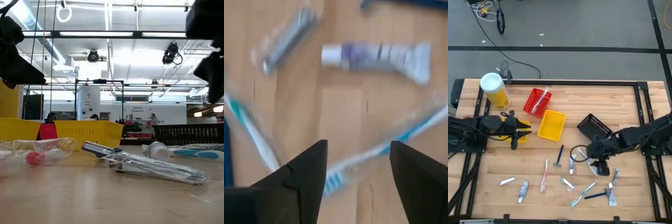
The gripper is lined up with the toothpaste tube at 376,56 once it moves 1.9 centimeters right and 4.0 centimeters up.
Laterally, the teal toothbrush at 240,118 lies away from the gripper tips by 11.7 centimeters left.
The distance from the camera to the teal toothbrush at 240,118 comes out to 20.7 centimeters.
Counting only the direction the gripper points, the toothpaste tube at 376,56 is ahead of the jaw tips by 8.9 centimeters.
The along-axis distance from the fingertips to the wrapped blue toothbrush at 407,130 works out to 6.8 centimeters.
